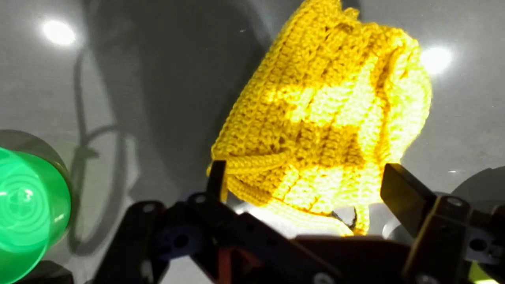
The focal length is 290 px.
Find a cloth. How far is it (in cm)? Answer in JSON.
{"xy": [323, 99], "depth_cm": 23.4}
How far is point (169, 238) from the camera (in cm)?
10.8
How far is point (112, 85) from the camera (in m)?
0.279
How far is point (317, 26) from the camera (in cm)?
22.9
